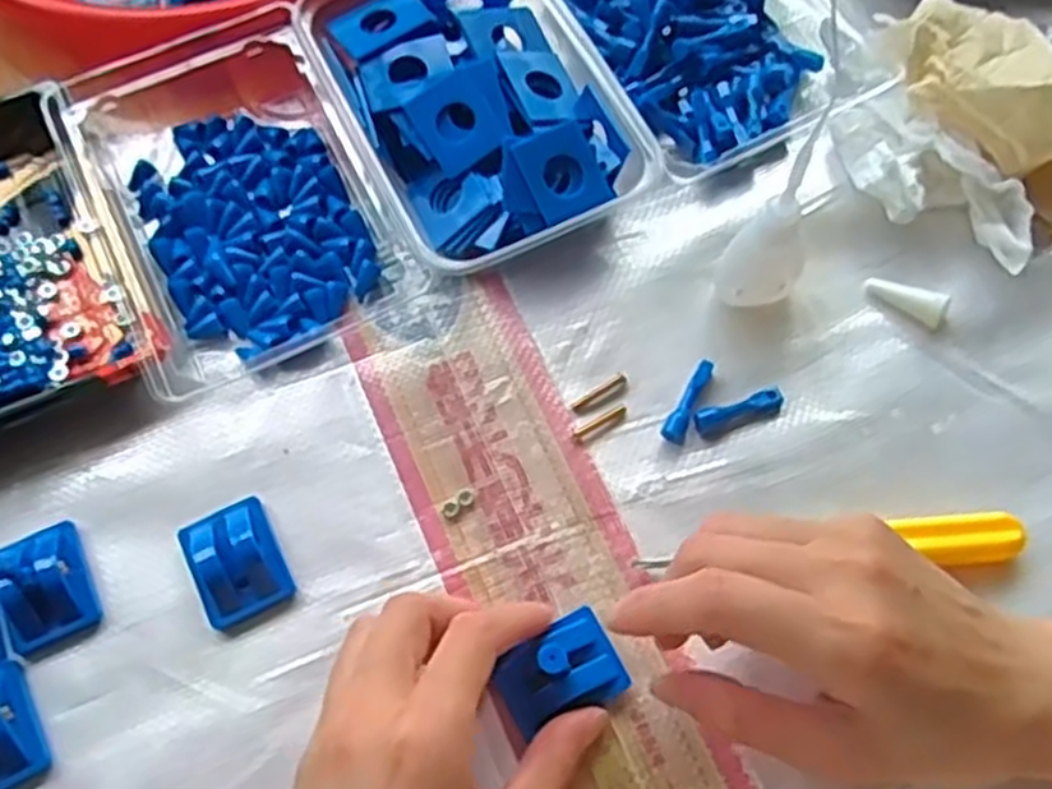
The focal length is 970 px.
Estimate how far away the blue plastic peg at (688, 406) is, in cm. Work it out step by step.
Edge pixels: (707, 359), (670, 443)
Physical size ≈ 3.8 cm
Size in the image = √((707 - 670)² + (443 - 359)²) = 92 px
Depth = focal length · physical size / size in the image = 970 · 3.8 / 92 = 40.1 cm
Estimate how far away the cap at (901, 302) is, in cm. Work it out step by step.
Edge pixels: (863, 289), (949, 311)
Physical size ≈ 3.7 cm
Size in the image = √((949 - 863)² + (311 - 289)²) = 89 px
Depth = focal length · physical size / size in the image = 970 · 3.7 / 89 = 40.3 cm
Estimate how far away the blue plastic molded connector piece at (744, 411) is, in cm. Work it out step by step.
Edge pixels: (693, 426), (784, 401)
Physical size ≈ 3.8 cm
Size in the image = √((784 - 693)² + (426 - 401)²) = 94 px
Depth = focal length · physical size / size in the image = 970 · 3.8 / 94 = 39.2 cm
